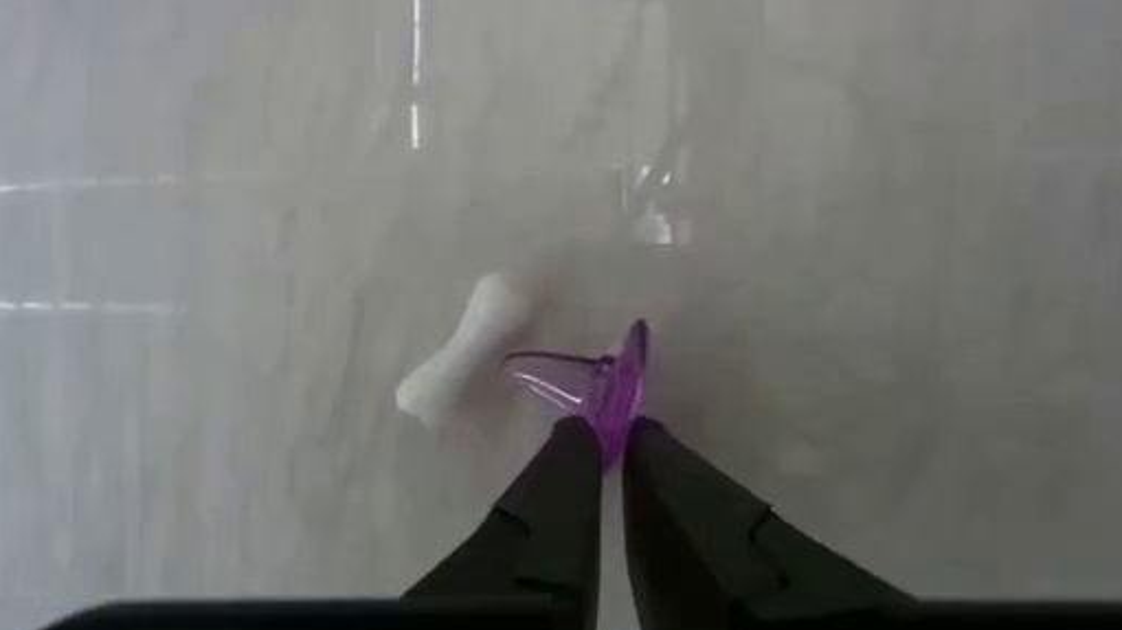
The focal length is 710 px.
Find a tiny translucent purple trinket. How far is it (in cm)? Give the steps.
Location: (604, 378)
Edge pixels: (561, 411), (645, 325)
Size in the image = sqrt((645 - 561)**2 + (411 - 325)**2) = 120 px
Actual size ~ 1.9 cm
Distance from the camera = focal length * actual size / size in the image = 710 * 1.9 / 120 = 11.2 cm
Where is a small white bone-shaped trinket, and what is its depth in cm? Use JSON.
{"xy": [459, 350], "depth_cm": 11.2}
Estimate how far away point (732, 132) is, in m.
0.110
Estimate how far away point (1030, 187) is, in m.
0.108
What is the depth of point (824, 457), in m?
0.110
